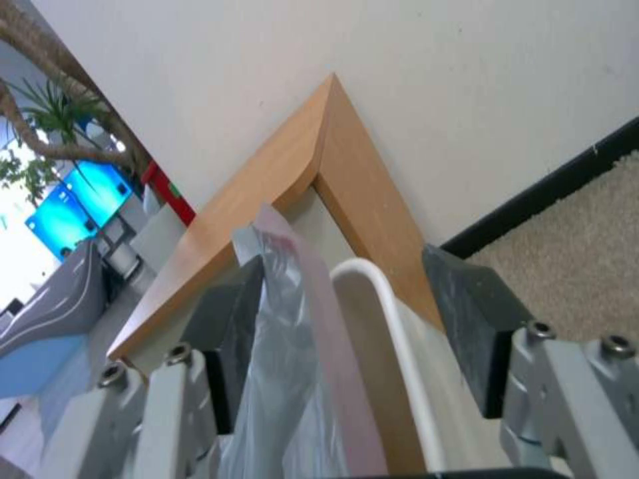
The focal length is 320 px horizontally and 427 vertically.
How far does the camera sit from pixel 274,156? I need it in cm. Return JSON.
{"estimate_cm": 48.7}

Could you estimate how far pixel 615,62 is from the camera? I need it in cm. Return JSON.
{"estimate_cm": 57.1}

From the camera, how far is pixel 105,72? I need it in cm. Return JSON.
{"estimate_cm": 66.0}

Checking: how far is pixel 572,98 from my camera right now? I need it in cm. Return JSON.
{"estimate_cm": 60.3}

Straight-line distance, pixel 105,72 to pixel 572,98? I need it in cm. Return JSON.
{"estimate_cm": 91.3}

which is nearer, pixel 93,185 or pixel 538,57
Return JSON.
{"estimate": "pixel 538,57"}

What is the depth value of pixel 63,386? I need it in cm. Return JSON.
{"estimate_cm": 412.3}

